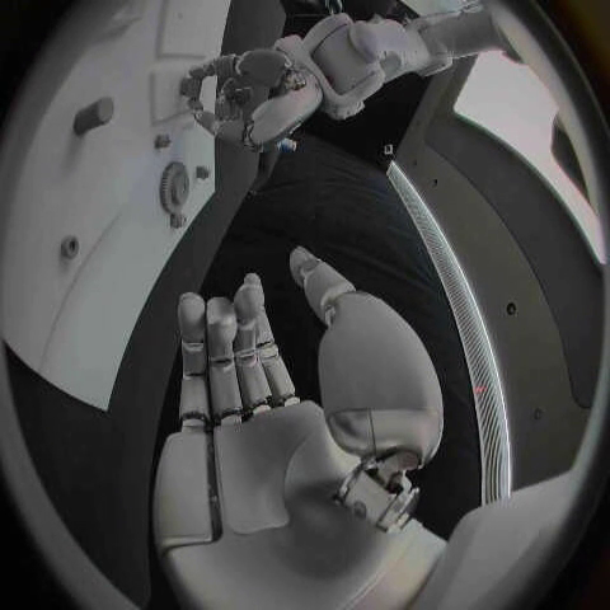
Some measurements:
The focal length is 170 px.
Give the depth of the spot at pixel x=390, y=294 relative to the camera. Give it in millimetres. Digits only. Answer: 1024
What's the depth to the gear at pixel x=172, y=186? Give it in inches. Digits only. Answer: 6.6
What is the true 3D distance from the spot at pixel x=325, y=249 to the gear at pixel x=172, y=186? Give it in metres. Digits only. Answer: 0.943
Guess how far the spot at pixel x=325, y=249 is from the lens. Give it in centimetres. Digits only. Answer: 103.9
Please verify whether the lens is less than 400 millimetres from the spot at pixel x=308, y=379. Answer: nope
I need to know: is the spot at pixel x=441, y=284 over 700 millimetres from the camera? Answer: yep
